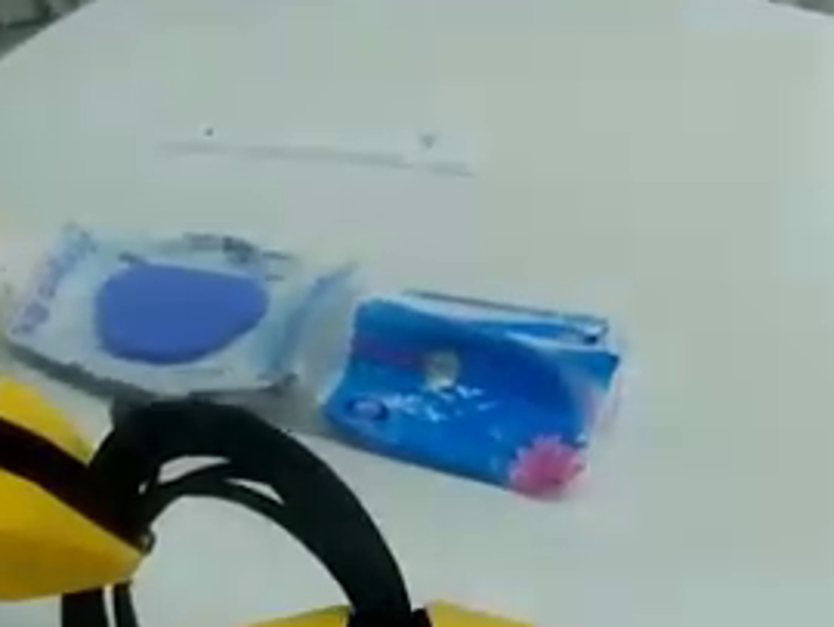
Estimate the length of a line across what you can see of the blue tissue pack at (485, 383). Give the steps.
Real span ≈ 12.6 cm
Edge pixels: (351, 347), (601, 416)
Span in the image = √((601 − 351)² + (416 − 347)²) = 259 px
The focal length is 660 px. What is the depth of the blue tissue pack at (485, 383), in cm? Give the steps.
Depth = focal length × real span / span in the image = 660 × 12.6 / 259 = 32.1 cm
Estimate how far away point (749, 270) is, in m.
0.37
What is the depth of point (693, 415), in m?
0.30
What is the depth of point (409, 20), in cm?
71.4
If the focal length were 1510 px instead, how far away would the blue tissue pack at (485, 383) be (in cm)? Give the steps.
Depth = focal length × real span / span in the image = 1510 × 12.6 / 259 = 73.5 cm
